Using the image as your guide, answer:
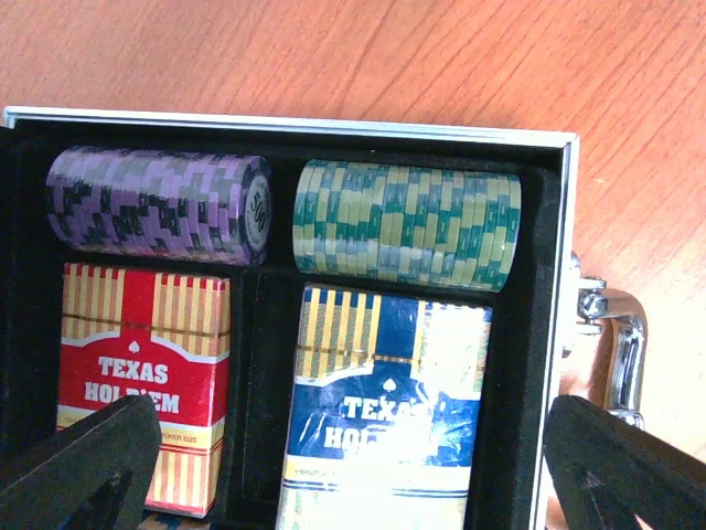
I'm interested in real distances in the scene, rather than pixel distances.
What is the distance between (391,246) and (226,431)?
101 mm

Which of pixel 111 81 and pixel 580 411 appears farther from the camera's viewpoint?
pixel 111 81

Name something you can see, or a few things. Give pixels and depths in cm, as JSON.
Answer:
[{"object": "blue card box", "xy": [381, 410], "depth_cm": 14.6}, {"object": "red card box", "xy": [145, 381], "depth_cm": 16.2}]

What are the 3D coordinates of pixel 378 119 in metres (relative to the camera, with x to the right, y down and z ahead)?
(0.012, -0.060, 0.174)

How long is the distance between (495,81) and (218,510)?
200mm

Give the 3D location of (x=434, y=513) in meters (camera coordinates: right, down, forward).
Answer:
(0.030, 0.086, 0.150)

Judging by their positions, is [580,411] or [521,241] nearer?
[580,411]

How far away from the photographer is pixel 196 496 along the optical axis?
0.528ft

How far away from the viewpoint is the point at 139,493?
0.287 ft

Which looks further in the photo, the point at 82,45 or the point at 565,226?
the point at 82,45

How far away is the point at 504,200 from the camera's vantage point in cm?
12.8

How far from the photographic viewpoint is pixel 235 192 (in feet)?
0.451

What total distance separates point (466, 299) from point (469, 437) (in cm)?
4.7

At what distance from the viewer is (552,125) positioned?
166 millimetres

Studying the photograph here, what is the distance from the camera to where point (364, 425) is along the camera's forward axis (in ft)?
0.479

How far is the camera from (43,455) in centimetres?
6.5

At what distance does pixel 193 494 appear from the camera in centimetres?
16.1

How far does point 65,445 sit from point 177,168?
3.83 inches
